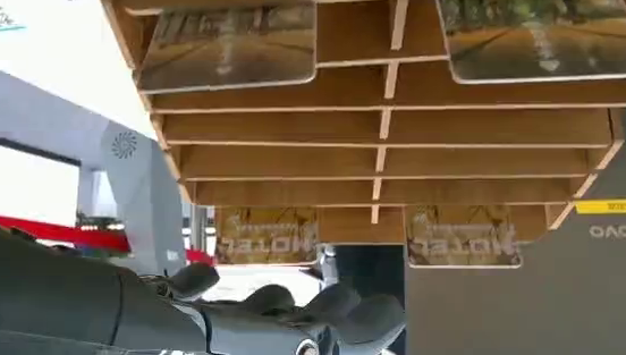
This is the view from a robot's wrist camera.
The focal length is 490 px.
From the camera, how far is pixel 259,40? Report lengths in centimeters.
Approx. 15.5cm
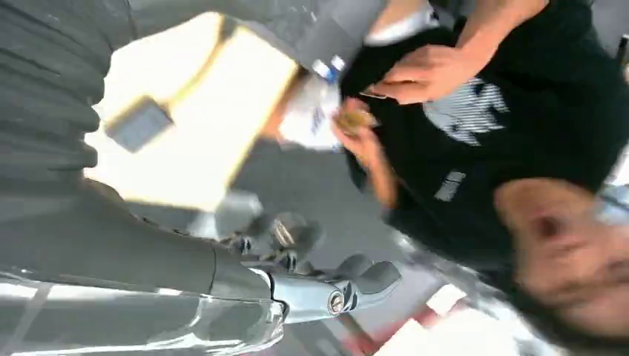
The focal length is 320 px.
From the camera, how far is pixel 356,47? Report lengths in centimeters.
Approx. 58.6cm
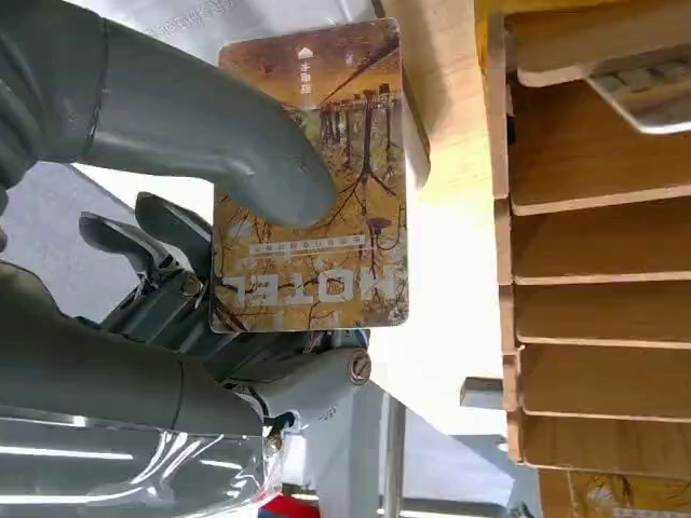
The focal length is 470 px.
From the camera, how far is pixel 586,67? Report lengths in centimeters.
Approx. 9.7cm
